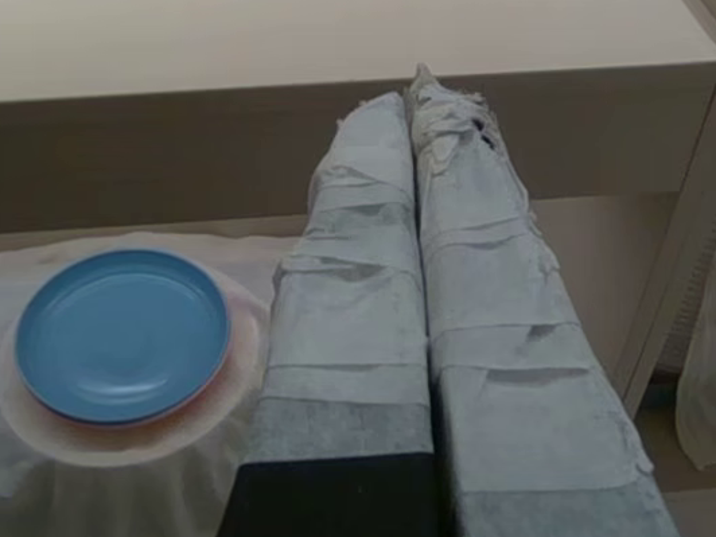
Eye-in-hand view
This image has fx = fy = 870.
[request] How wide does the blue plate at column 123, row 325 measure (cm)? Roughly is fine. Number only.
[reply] 19
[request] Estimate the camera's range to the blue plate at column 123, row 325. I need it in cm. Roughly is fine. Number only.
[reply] 81
